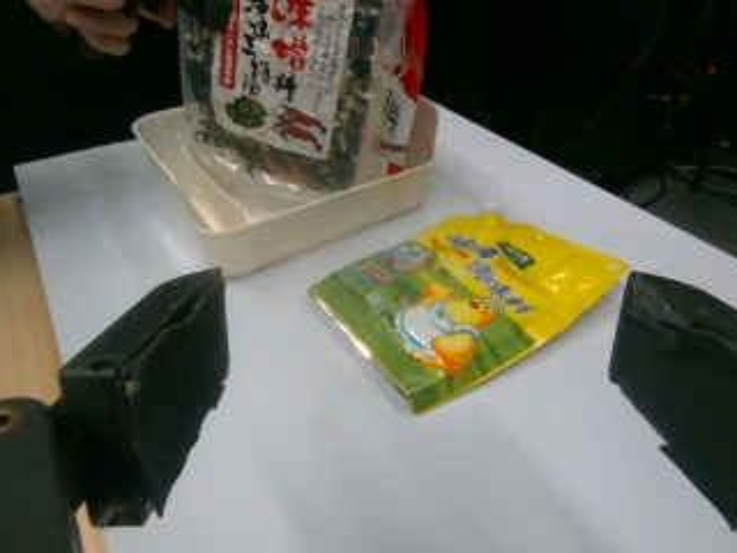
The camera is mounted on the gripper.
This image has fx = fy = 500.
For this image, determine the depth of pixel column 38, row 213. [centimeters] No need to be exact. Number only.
47
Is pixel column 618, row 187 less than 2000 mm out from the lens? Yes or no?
Yes.
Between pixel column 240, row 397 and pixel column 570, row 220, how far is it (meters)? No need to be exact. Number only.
0.33
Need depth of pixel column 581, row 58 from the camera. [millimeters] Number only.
1452
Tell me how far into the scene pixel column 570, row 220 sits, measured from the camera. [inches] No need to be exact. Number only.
18
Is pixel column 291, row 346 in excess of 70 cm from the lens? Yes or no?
No.
